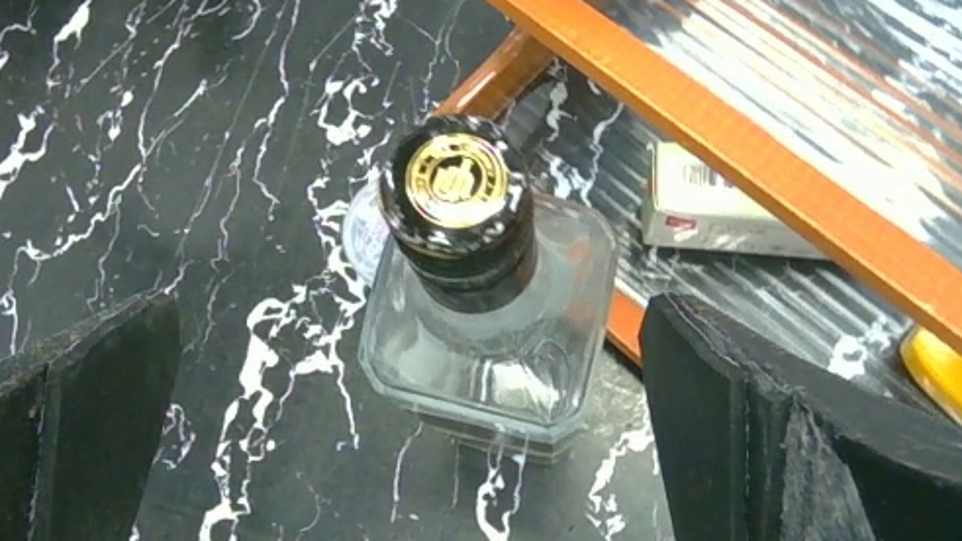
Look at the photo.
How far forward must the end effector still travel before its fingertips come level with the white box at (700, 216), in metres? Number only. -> 0.148
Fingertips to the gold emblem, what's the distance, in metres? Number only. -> 0.027
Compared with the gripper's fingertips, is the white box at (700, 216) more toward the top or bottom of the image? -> top
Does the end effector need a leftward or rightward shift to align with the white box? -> right
